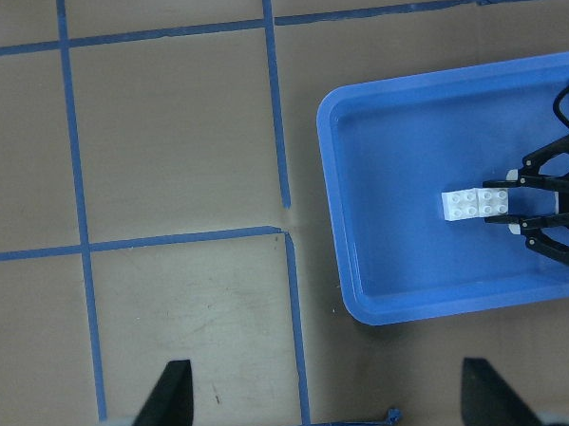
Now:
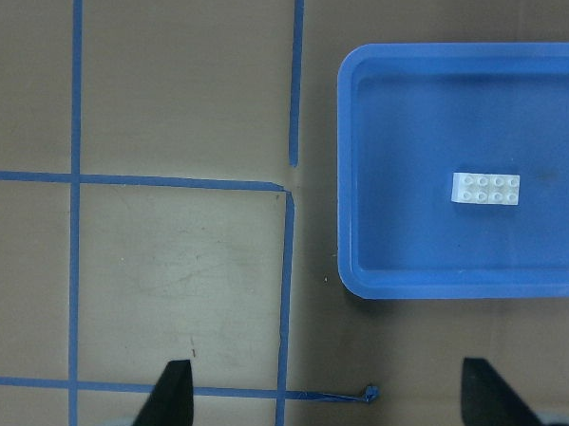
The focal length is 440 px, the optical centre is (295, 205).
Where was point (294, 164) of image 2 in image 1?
[288, 206]
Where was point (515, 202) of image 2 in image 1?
[505, 212]
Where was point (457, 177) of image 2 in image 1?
[445, 197]
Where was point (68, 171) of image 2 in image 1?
[78, 242]
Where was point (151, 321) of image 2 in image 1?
hidden
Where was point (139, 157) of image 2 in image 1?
[142, 219]
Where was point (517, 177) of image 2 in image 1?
[505, 190]
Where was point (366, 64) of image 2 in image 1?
[341, 104]
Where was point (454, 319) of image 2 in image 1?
[463, 332]
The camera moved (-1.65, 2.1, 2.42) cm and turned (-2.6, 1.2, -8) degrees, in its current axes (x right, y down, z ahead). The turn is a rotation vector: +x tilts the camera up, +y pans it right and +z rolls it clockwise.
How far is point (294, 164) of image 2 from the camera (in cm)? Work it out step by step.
Same point in image 1: (288, 206)
Lens distortion: small
With the camera's turn undone = (288, 206) rotated by (2.6, -1.2, 8) degrees = (280, 184)
Shift in y = 184 - 164 = 20 px
Pixels from centre = 184 - 205 = -21 px
Depth = (focal length * move down - pixels from centre * move ahead) / shift = (440 * 2.1 - (-21) * 2.42) / 20 = (924 - (-50.82)) / 20 = 974.82 / 20 = 48.7 cm
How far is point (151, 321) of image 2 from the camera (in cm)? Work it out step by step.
Same point in image 1: hidden, so can't triangulate
Estimated depth: about 50.3 cm
